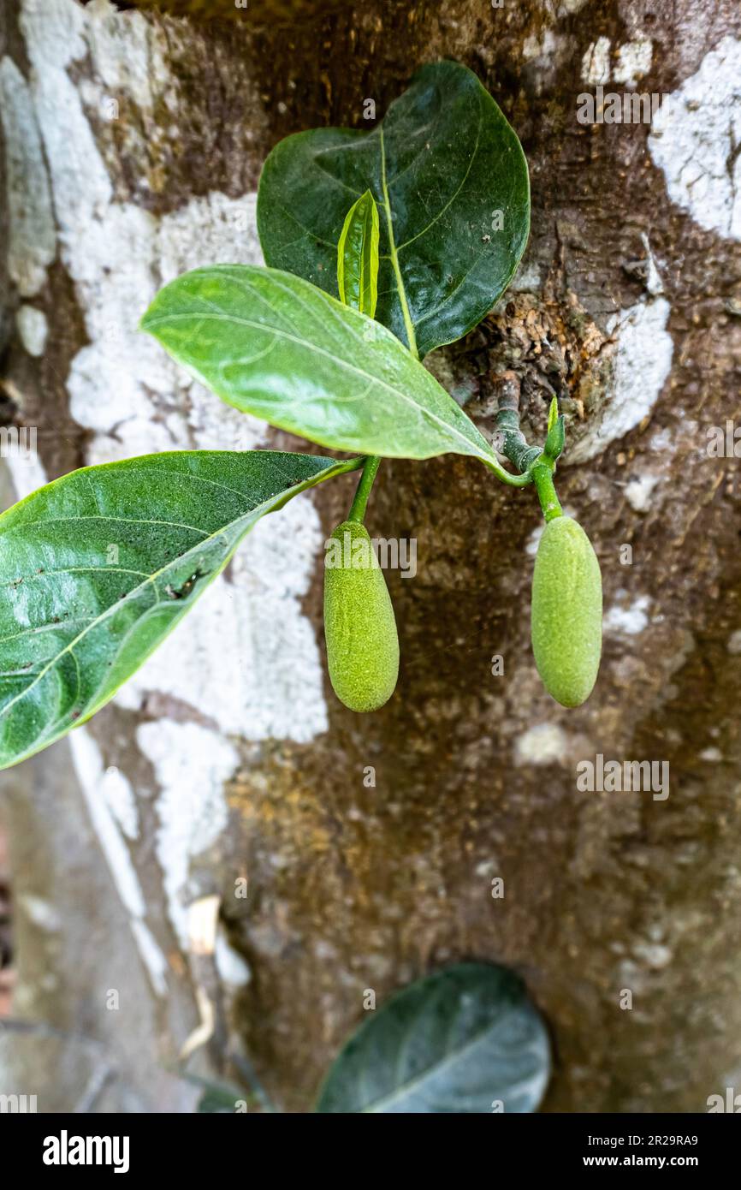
| the green fruit @ (567, 612) breadth (centimeters) | 1.8 |
| the green fruit @ (567, 612) vs the young light green leaf @ (310, 365) (larger) | young light green leaf |
| measured distance the green fruit @ (567, 612) to the young light green leaf @ (310, 365) (centimeters) | 9.3 |
